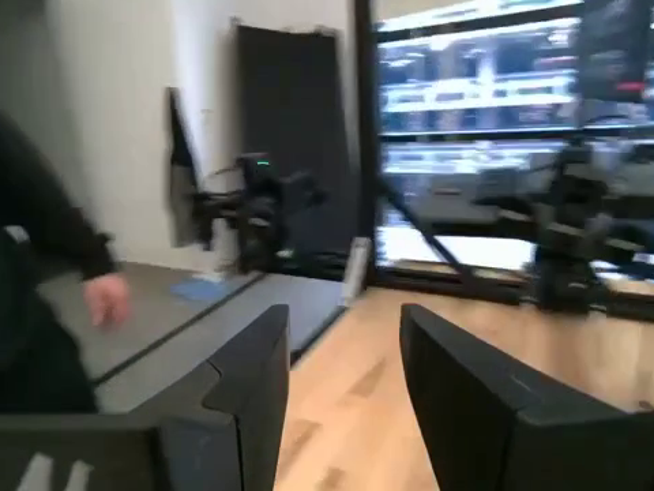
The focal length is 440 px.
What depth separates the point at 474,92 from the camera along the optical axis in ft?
12.482

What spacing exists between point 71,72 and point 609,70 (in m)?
3.524

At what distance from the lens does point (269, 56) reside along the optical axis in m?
3.369

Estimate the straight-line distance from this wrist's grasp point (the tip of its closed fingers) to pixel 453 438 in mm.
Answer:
38

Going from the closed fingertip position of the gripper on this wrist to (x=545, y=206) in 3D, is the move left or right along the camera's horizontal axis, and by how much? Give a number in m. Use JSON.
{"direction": "right", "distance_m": 0.306}

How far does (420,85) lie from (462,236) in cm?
313.5

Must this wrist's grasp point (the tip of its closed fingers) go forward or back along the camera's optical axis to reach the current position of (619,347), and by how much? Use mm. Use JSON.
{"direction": "forward", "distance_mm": 584}

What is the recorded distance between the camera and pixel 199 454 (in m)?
0.041

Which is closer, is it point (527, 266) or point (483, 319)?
point (483, 319)

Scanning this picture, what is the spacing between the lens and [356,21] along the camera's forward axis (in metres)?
0.796

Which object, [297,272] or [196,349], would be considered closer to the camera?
[297,272]

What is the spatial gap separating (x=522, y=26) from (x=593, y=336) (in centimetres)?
351.8

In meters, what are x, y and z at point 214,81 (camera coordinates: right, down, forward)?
(-0.826, -1.199, 3.191)

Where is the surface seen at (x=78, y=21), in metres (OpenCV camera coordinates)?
(-1.810, -1.628, 3.106)

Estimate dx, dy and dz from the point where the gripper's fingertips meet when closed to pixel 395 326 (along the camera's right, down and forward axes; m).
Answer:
(0.115, 0.126, 0.686)

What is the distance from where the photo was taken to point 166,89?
295.1cm

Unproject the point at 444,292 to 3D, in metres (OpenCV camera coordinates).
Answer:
(0.237, 0.095, 0.908)

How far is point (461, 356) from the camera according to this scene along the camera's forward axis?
77mm

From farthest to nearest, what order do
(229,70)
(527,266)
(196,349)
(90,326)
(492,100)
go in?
(492,100), (229,70), (90,326), (196,349), (527,266)

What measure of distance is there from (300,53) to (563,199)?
3177mm

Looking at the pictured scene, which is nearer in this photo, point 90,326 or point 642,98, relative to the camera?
point 642,98

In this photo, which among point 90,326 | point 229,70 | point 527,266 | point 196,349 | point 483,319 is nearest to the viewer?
point 483,319

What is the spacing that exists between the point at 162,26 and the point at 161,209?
1314 mm

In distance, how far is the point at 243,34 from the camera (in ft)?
10.747

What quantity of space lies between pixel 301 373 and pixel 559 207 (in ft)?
1.456

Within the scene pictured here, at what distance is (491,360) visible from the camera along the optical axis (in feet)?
0.248

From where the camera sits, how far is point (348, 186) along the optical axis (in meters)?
3.495
